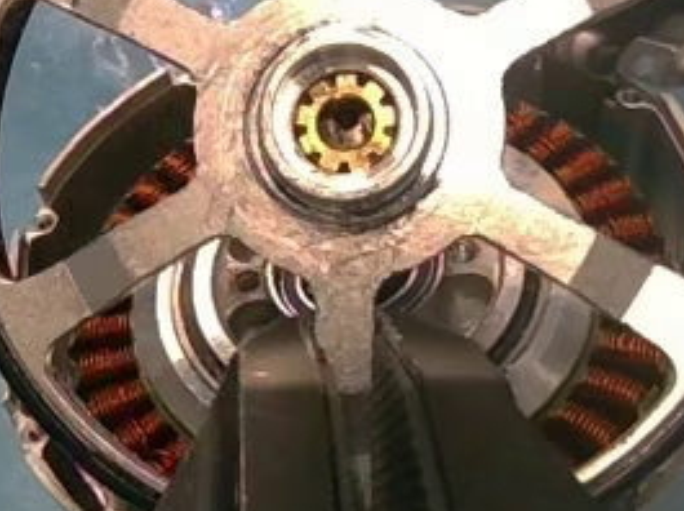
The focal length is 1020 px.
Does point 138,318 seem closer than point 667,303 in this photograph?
No

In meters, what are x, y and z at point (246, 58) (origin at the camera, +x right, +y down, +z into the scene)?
(-0.009, -0.019, 0.096)

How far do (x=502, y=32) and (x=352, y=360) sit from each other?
0.034 m

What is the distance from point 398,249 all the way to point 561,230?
0.58 inches

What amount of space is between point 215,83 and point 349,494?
4.3 centimetres

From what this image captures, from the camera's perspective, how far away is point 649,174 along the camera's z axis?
139 millimetres

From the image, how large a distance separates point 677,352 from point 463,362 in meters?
0.022

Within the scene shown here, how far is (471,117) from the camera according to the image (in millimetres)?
97

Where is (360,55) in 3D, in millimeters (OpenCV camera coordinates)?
(2, -19, 96)

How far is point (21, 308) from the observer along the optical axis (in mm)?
98

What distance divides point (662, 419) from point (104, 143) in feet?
0.269

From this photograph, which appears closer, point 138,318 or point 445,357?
point 445,357

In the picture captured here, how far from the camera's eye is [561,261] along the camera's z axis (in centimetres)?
9.5

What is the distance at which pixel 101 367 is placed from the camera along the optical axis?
0.113m

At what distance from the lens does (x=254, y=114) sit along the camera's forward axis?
0.096 meters

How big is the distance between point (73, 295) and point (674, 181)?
0.249 feet

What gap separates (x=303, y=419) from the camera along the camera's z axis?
0.253 feet

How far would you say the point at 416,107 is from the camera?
95mm

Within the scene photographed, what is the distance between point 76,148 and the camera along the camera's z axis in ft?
0.457

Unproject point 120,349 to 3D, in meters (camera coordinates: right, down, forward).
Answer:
(-0.026, 0.011, 0.117)
